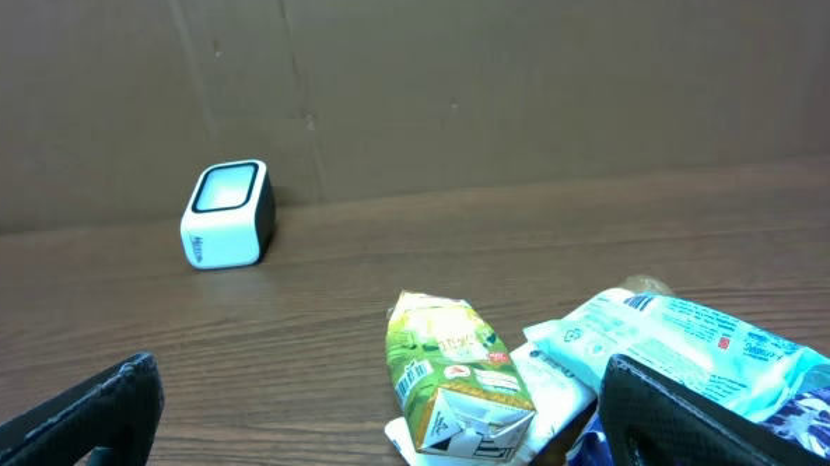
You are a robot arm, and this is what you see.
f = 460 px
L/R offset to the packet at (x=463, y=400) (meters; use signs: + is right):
0.043
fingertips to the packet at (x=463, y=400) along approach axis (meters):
0.097
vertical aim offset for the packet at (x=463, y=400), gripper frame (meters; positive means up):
-0.110
